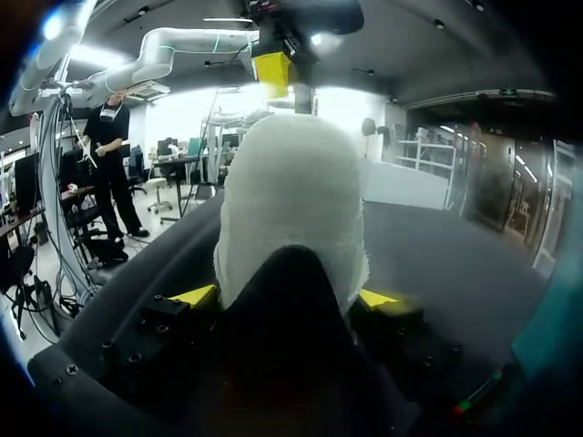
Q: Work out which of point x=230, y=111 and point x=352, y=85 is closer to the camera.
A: point x=230, y=111
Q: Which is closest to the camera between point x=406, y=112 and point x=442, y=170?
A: point x=442, y=170
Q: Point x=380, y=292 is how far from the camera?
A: 0.14 metres
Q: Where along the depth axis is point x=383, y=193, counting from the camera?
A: 0.43 metres
